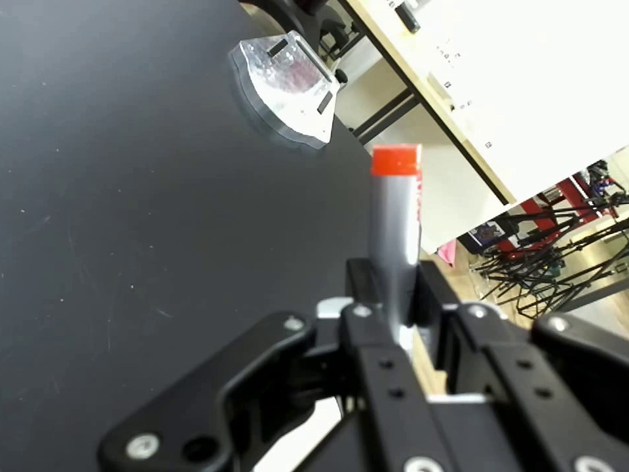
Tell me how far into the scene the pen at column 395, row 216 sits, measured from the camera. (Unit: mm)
155 mm

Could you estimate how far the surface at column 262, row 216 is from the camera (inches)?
21.5 in

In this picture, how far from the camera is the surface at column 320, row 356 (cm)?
11.9 cm

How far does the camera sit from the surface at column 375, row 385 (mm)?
91 mm

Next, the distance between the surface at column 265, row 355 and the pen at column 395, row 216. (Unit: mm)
69 mm

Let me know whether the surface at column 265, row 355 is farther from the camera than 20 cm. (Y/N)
N

